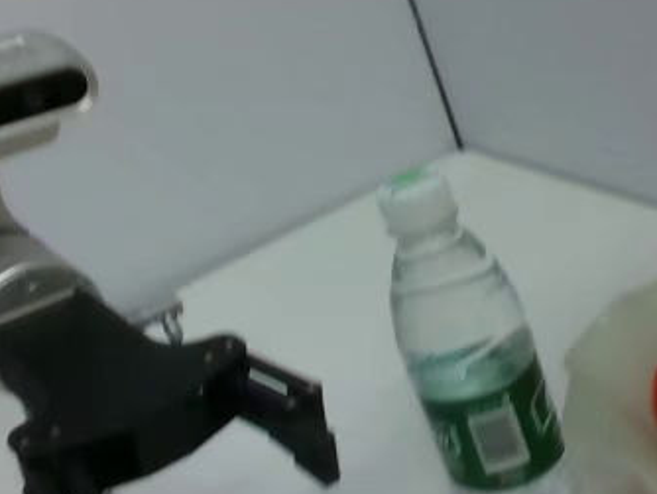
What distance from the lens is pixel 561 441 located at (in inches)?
21.86

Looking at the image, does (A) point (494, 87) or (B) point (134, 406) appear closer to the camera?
(B) point (134, 406)

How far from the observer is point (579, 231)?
82.6 cm

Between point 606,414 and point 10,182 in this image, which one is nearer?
point 606,414

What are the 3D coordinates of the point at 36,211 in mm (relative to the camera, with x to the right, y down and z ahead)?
(-228, -28, 938)

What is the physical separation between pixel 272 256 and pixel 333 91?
150 mm

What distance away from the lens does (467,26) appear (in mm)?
942

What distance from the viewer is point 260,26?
0.966m

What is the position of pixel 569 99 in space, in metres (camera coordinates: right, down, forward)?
(0.174, -0.107, 0.856)

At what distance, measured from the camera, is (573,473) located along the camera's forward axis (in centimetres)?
57.0

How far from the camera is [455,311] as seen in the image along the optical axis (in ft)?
1.708

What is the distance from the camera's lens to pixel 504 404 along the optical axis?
0.529 metres

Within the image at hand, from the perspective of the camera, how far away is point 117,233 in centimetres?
96.7

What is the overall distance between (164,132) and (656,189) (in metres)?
0.390

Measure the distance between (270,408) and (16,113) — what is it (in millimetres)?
151

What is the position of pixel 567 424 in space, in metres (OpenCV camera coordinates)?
(0.107, 0.079, 0.532)

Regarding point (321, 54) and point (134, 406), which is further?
point (321, 54)

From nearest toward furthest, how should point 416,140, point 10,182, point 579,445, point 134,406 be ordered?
point 134,406 < point 579,445 < point 10,182 < point 416,140

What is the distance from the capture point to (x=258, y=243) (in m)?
1.015

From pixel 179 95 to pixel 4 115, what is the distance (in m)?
0.495

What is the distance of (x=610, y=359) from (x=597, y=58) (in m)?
0.286

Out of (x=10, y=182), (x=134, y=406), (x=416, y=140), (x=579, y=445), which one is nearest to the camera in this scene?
(x=134, y=406)

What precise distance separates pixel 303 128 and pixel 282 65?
0.057 m
